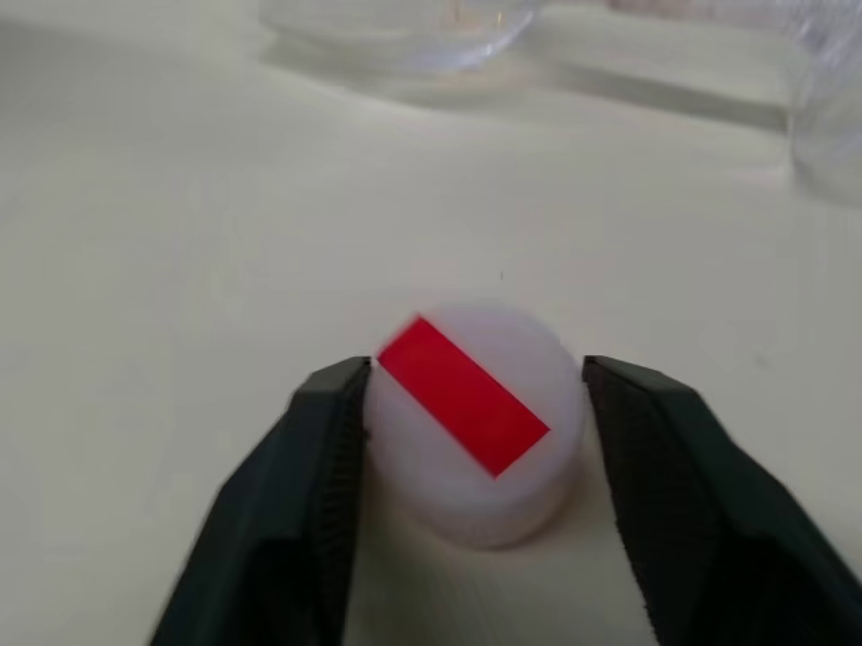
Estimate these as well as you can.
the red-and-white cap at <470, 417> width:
3.5 centimeters
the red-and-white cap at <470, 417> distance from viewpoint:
8.5 centimeters
